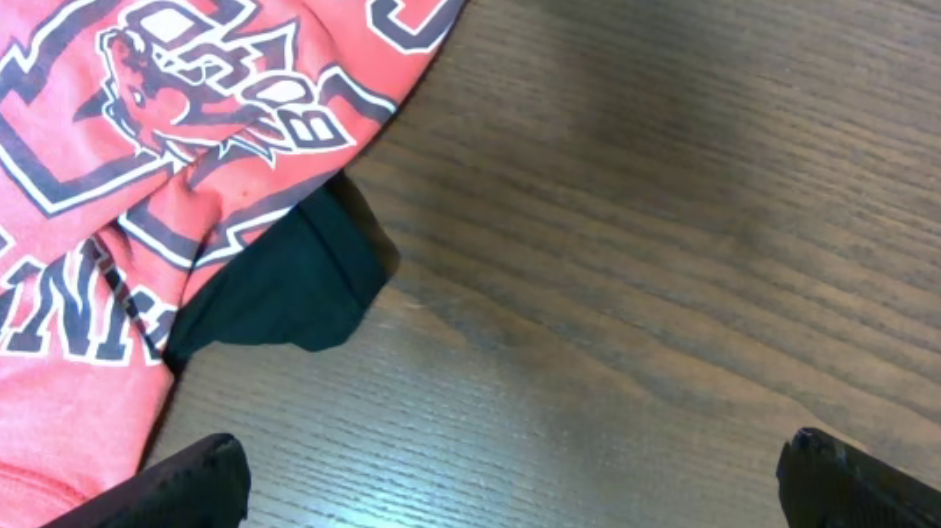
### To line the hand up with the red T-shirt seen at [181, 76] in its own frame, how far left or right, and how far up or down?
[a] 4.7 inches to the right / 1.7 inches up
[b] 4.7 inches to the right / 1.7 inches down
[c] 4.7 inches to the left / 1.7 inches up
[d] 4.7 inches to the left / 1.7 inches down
c

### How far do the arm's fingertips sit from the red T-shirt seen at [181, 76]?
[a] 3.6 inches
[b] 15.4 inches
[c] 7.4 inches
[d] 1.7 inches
c

